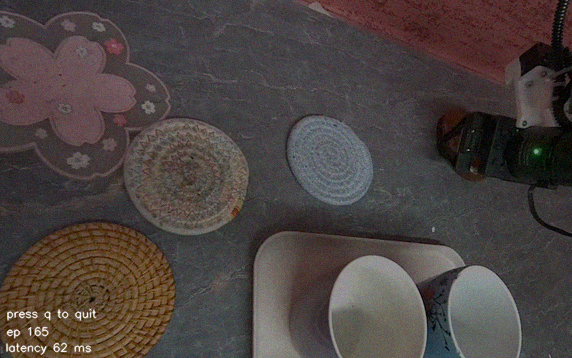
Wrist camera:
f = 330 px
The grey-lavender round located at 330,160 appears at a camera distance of 37cm.
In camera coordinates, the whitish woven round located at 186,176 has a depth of 31cm.
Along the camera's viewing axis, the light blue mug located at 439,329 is 23cm out.
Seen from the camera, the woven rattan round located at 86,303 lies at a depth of 24cm.
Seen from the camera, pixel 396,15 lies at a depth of 52cm.
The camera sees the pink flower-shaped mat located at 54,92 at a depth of 30cm.
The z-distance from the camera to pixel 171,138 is 32cm.
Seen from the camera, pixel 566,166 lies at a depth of 30cm.
